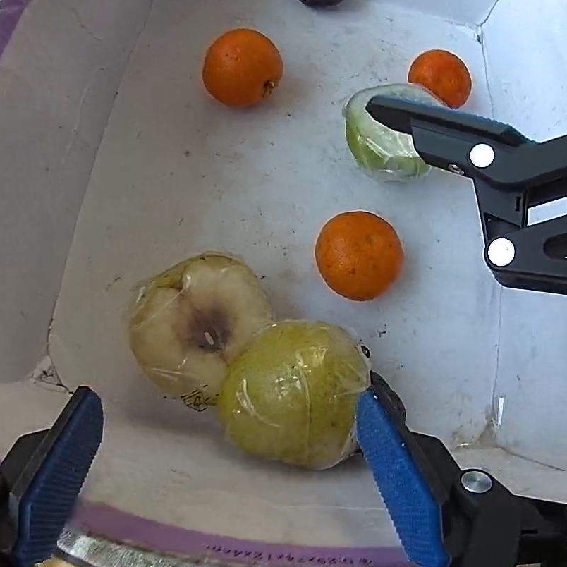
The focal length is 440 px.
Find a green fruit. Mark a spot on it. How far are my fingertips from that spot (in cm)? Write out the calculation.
Where the fingertips would meet: pixel (228, 397), depth ≈ 13.1 cm
Green fruit: pixel (290, 391), depth ≈ 15.0 cm
Ahead = object depth - fingertip depth = 15.0 - 13.1 = 1.9 cm
Right of the fingertips ≈ 2.2 cm
Down from the fingertips ≈ 0.3 cm
Distance = √(ahead² + right² + down²) = √(1.9² + 2.2² + 0.3²) = 2.9 cm
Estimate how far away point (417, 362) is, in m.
0.205
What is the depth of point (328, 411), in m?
0.147
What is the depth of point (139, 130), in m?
0.232
